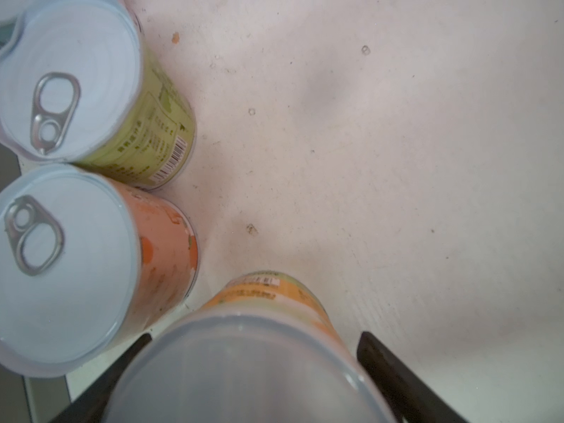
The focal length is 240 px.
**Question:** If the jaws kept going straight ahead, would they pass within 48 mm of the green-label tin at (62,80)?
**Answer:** no

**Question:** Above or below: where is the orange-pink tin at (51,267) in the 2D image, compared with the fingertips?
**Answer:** In the 2D image, the orange-pink tin at (51,267) is above the fingertips.

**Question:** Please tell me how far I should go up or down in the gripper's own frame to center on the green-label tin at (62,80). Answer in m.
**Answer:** The up/down offset of the green-label tin at (62,80) from the tool axis, in the gripper frame, is 0.089 m up.

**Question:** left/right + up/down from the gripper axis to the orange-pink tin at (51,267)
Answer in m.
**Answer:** Move 0.079 m to the left and 0.026 m up.

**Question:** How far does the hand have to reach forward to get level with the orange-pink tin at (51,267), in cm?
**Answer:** 1.4 cm forward.

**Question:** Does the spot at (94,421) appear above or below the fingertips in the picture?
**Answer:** In the picture, the spot at (94,421) is below the fingertips.

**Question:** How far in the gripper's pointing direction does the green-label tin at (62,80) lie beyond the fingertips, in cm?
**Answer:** 5.5 cm forward.

